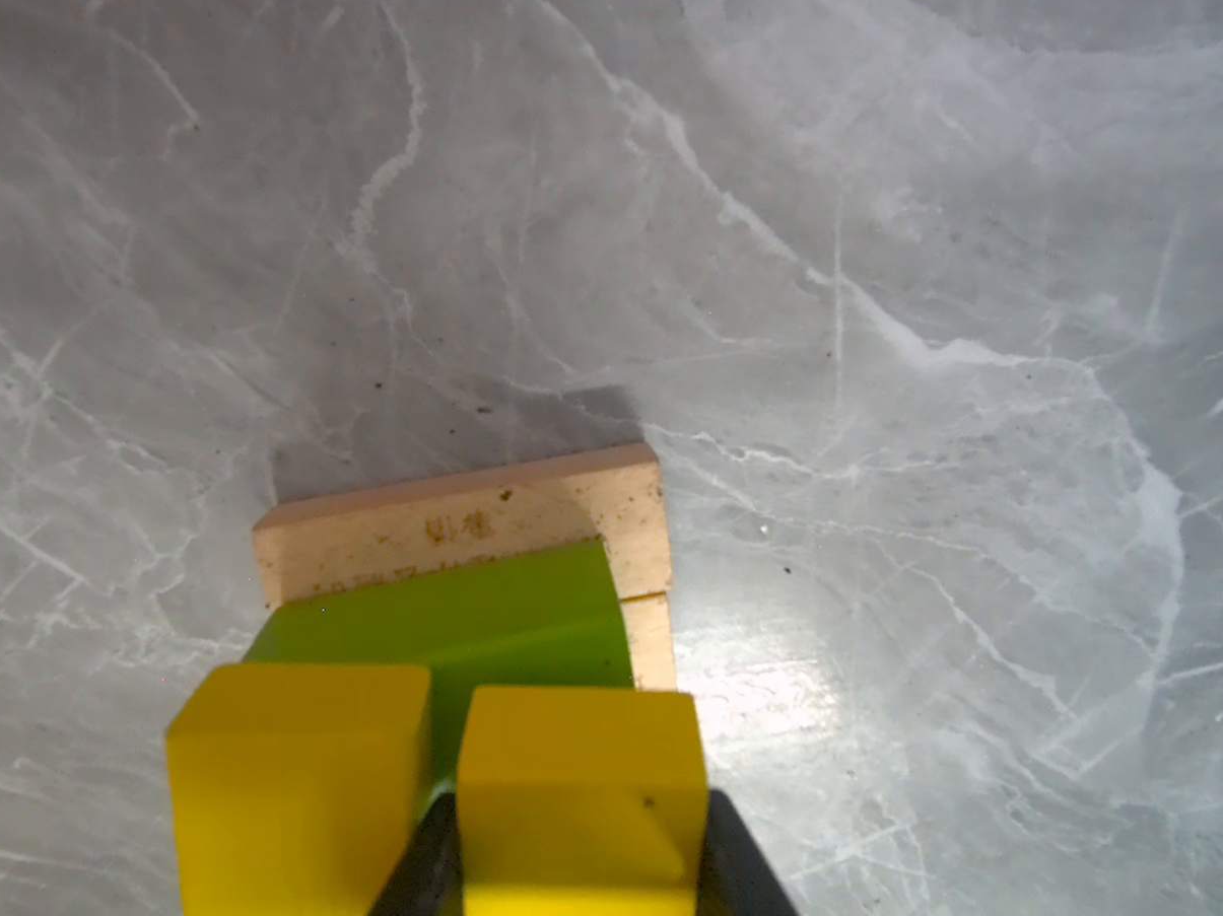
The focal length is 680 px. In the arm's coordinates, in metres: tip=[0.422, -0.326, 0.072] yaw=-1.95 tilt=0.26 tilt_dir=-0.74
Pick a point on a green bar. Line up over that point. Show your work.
Green bar: at (475, 619)
Going straight down, the gripper lands at: (576, 837)
Gap right in the image ≈ -0.014 m
Gap up in the image ≈ 0.021 m
Image right, in the arm's axes = (cos(yaw), sin(yaw)) = (cos(-1.95), sin(-1.95)) = (-0.370, -0.929)
Image up, in the arm's axes = (-sin(yaw), cos(yaw)) = (0.929, -0.370)
Move = gap right * image right + gap up * image up = -0.014 * (-0.370, -0.929) + 0.021 * (0.929, -0.370) = (0.025, 0.005) m
Goal = tip + move = (0.422, -0.326) + (0.025, 0.005) = (0.447, -0.321) m
Length of the move = sqrt(0.025^2 + 0.005^2) = 0.025 m
Lined up before the move (within 0.02 m)? 0.025 >= 0.02, so no
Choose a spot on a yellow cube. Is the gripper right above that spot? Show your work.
Yellow cube: at (297, 771)
Going straight down, the gripper lands at: (576, 837)
Gap right in the image ≈ -0.035 m
Gap up in the image ≈ 0.014 m
Image right, in the arm's axes = (cos(yaw), sin(yaw)) = (cos(-1.95), sin(-1.95)) = (-0.370, -0.929)
Image up, in the arm's axes = (-sin(yaw), cos(yaw)) = (0.929, -0.370)
Move = gap right * image right + gap up * image up = -0.035 * (-0.370, -0.929) + 0.014 * (0.929, -0.370) = (0.026, 0.027) m
Goal = tip + move = (0.422, -0.326) + (0.026, 0.027) = (0.448, -0.299) m
Length of the move = sqrt(0.026^2 + 0.027^2) = 0.037 m
Lined up (within 0.02 m)? 0.037 >= 0.02, so no
